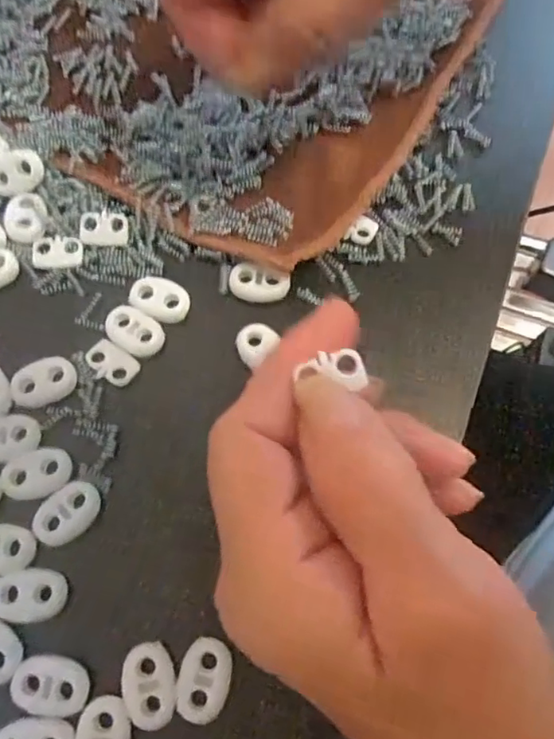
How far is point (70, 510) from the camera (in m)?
0.186
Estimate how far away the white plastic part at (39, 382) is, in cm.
20.4
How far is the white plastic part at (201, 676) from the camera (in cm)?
17.5
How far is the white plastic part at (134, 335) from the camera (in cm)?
21.2
